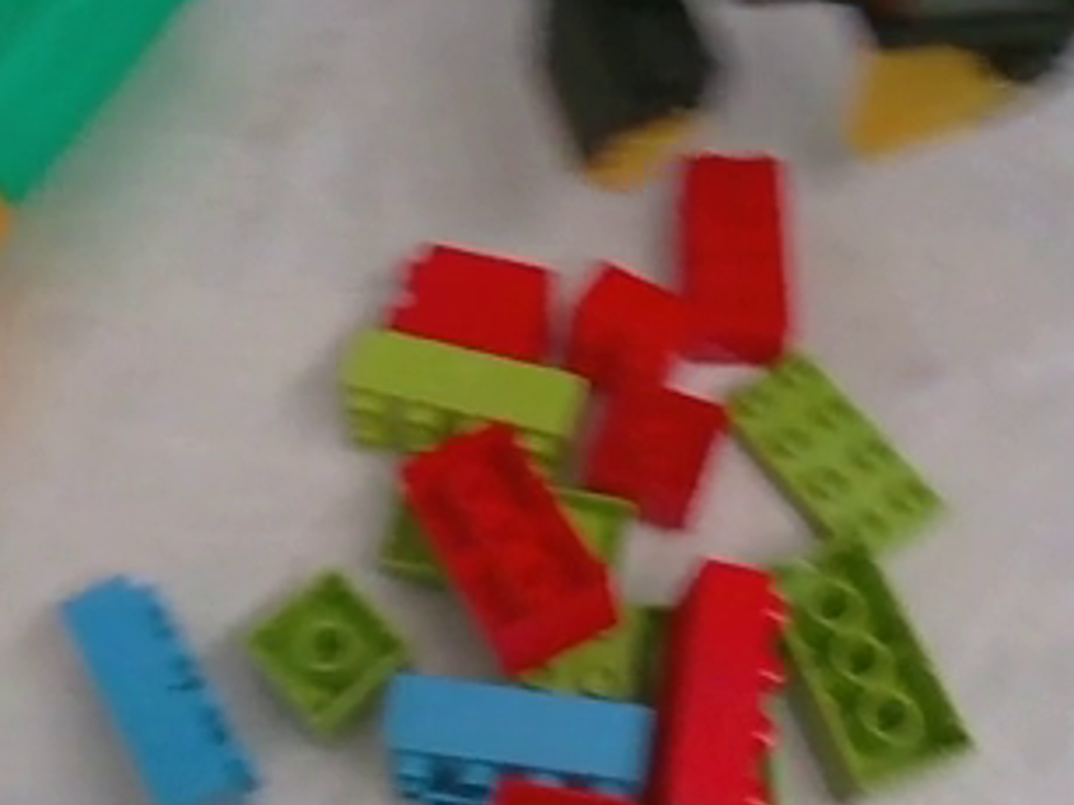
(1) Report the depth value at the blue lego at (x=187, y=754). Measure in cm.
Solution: 32.7 centimeters, roughly.
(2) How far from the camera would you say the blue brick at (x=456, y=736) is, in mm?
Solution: 328 millimeters, roughly.
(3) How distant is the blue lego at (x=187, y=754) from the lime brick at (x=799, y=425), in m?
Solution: Straight line: 0.190 meters.
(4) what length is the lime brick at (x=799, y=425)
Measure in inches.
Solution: Roughly 2.4 inches at its longest.
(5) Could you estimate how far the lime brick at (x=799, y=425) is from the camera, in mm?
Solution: Roughly 389 millimeters.
